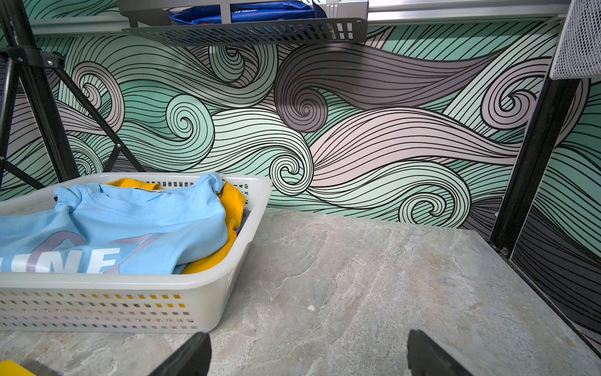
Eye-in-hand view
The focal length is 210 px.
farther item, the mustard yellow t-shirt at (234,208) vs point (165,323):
The mustard yellow t-shirt at (234,208)
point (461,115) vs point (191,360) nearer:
Point (191,360)
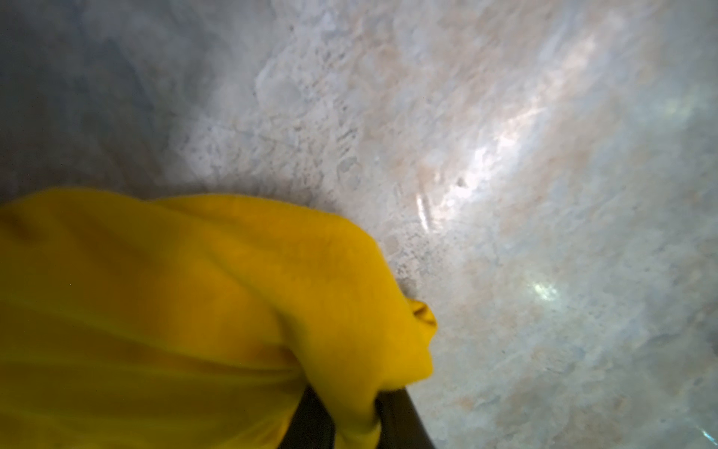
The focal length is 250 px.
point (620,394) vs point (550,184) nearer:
Point (550,184)
